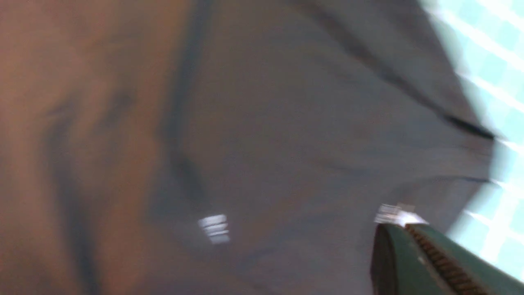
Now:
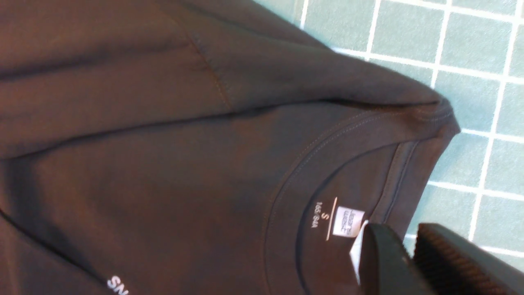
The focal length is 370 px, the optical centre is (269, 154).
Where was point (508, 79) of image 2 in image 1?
out of view
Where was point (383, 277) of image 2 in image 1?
on the gripper
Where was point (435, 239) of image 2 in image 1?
on the gripper
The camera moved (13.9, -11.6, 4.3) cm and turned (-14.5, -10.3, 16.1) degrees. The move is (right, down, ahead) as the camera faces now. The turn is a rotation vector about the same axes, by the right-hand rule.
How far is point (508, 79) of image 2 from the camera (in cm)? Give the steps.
In image 1: out of view, so can't triangulate
Depth ≈ 25.4 cm
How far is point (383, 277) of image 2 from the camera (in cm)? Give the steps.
In image 1: it moves with the camera, so can't triangulate
Depth ≈ 8.2 cm
